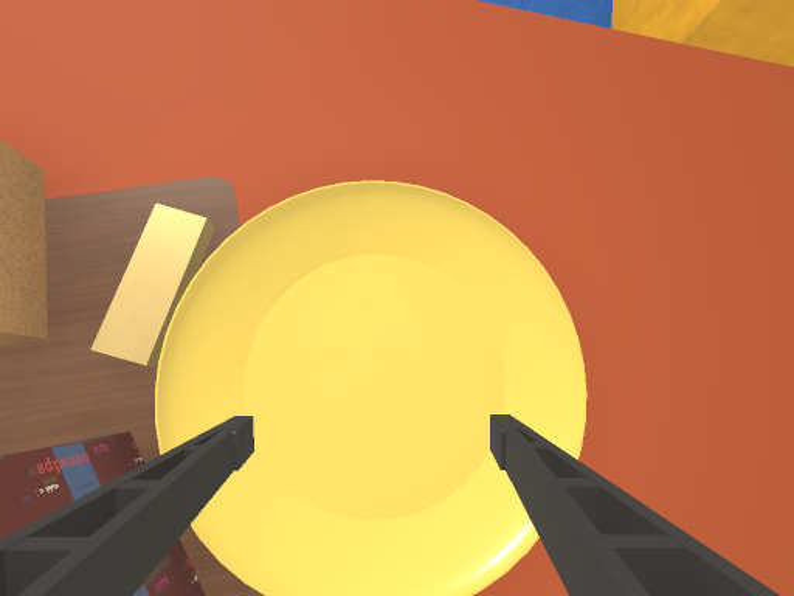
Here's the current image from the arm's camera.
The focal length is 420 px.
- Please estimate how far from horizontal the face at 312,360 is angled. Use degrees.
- about 0 degrees
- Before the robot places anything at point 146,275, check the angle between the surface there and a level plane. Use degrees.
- about 0 degrees
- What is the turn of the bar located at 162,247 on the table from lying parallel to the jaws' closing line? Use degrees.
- about 74 degrees
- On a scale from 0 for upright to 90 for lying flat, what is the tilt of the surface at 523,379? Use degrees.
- about 69 degrees
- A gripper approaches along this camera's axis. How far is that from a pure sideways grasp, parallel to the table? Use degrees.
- about 77 degrees
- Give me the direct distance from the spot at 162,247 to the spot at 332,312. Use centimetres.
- about 9 centimetres
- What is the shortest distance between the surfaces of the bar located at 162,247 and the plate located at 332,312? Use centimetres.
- about 1 centimetre
